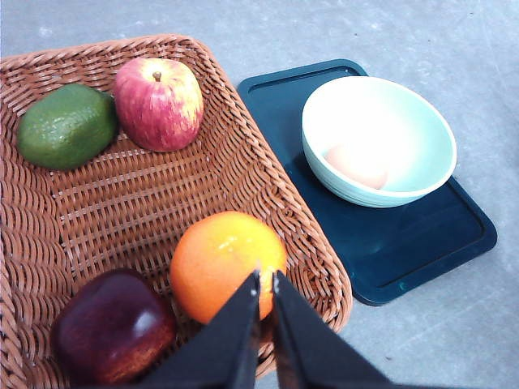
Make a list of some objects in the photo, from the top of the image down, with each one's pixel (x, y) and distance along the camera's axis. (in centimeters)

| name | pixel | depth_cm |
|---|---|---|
| red apple | [159, 101] | 28.1 |
| green avocado | [66, 129] | 27.5 |
| light green bowl | [419, 144] | 36.0 |
| brown egg | [362, 164] | 37.8 |
| brown wicker basket | [130, 206] | 30.1 |
| orange fruit | [216, 254] | 22.7 |
| dark blue tray | [386, 254] | 32.6 |
| red apple | [116, 326] | 19.9 |

